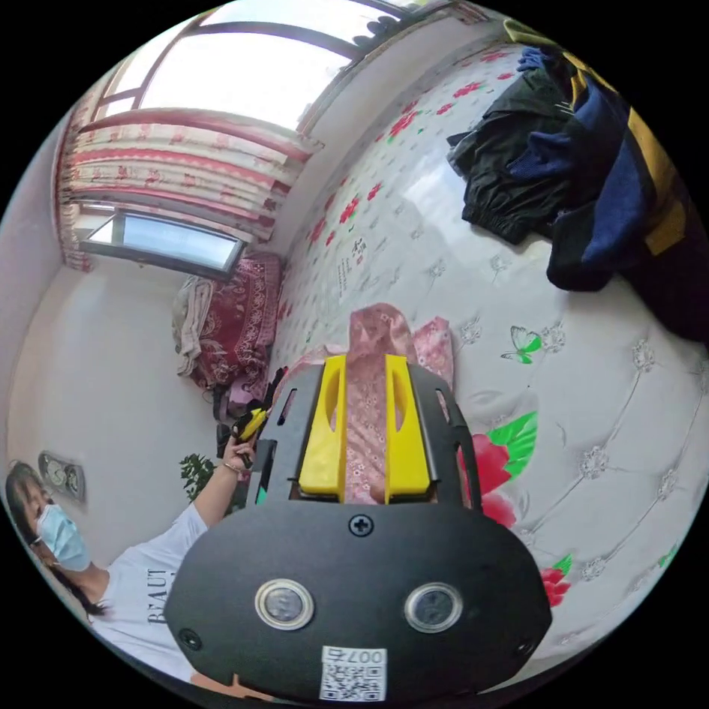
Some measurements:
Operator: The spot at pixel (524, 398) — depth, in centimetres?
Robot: I'd estimate 19.1 cm.
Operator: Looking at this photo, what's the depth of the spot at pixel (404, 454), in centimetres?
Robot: 6.7 cm, roughly.
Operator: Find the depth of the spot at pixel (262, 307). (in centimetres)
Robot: About 134.7 cm.
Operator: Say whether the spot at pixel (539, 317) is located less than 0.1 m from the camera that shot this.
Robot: no
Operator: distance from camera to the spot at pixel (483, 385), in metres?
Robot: Close to 0.239 m.
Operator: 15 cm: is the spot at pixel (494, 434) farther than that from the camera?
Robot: yes
